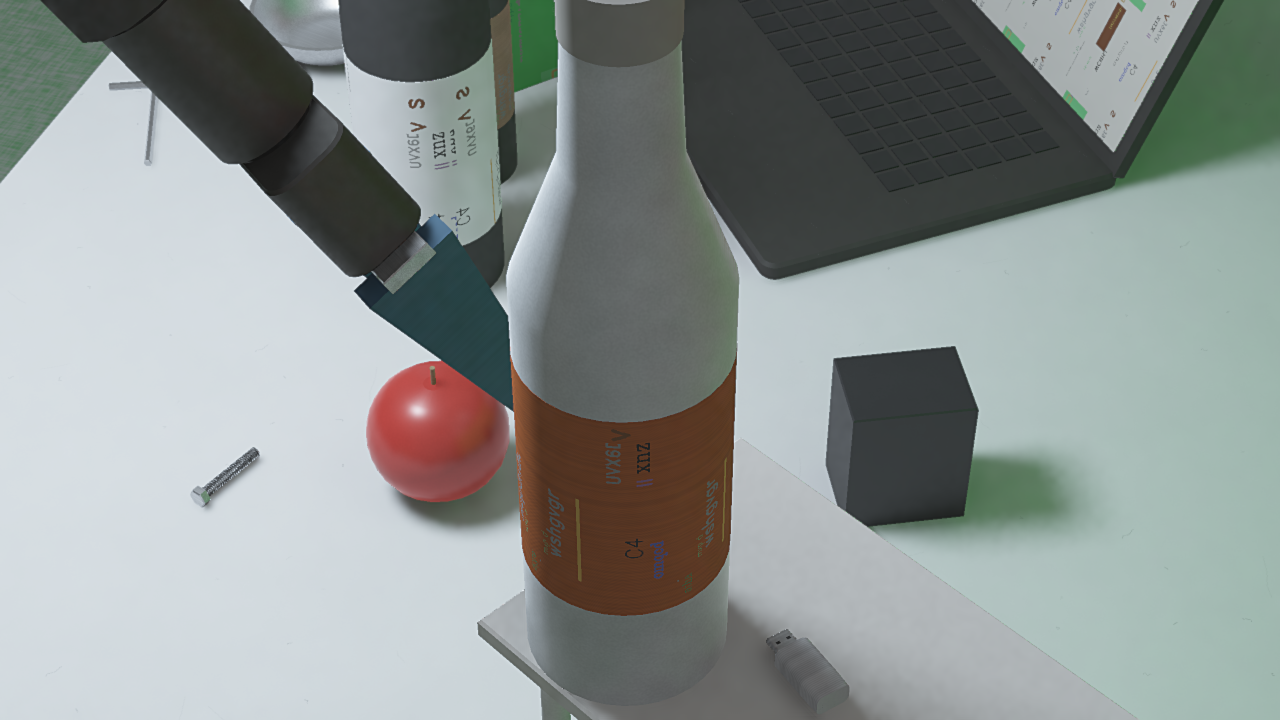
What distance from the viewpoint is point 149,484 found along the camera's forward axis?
109.8 centimetres

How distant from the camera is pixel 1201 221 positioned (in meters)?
1.248

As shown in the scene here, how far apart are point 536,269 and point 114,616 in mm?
557

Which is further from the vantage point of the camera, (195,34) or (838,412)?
(838,412)

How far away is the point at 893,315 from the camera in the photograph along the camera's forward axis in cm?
119.0

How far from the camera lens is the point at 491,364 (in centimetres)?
78.7

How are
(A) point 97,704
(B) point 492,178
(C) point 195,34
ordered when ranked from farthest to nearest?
(B) point 492,178
(A) point 97,704
(C) point 195,34

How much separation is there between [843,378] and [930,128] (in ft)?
0.973

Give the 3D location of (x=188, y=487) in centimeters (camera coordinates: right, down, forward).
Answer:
(-22.6, 6.4, 109.7)

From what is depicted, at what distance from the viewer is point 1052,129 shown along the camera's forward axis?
129.2 centimetres

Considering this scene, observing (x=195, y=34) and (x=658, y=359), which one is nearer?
(x=658, y=359)

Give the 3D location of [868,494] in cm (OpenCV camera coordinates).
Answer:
(11.0, 6.5, 105.8)

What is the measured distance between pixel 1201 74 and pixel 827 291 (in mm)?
317

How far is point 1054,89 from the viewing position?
130.8cm

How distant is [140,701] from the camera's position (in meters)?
0.998

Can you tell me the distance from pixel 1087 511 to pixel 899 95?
33.7 centimetres

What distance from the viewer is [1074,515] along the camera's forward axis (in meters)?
1.080
